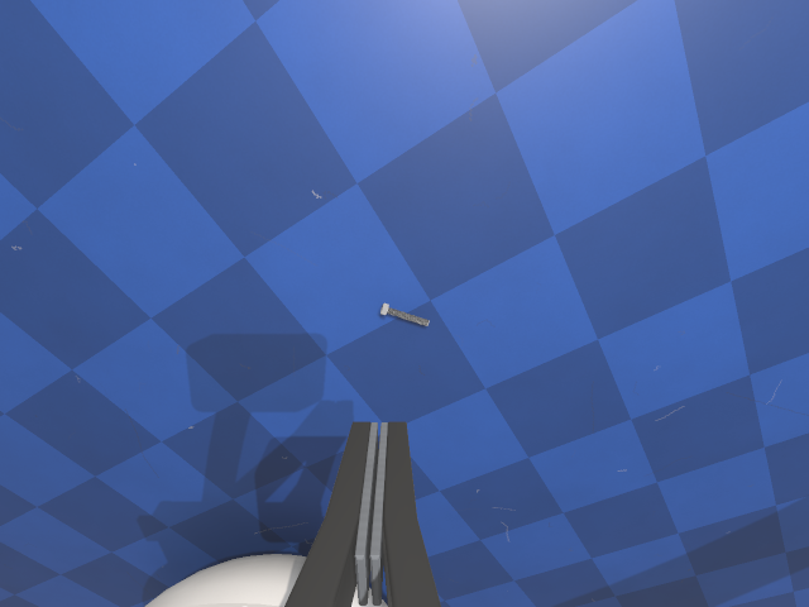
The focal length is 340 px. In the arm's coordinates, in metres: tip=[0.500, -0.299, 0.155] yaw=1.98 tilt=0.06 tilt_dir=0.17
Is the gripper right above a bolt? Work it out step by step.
Bolt: at (403, 315)
Spot straight below the gripper: (389, 336)
Offset right in the image ≈ 0.006 m
Offset up in the image ≈ 0.012 m
Image right, in the arm's axes = (cos(yaw), sin(yaw)) = (cos(1.98), sin(1.98)) = (-0.398, 0.917)
Image up, in the arm's axes = (-sin(yaw), cos(yaw)) = (-0.917, -0.398)
Move = offset right * image right + offset up * image up = 0.006 * (-0.398, 0.917) + 0.012 * (-0.917, -0.398) = (-0.013, 0.001) m
Goal = tip + move = (0.500, -0.299) + (-0.013, 0.001) = (0.487, -0.298) m
Length of the move = sqrt((-0.013)^2 + 0.001^2) = 0.013 m
Lined up (within 0.02 m)? 0.013 < 0.02, so yes
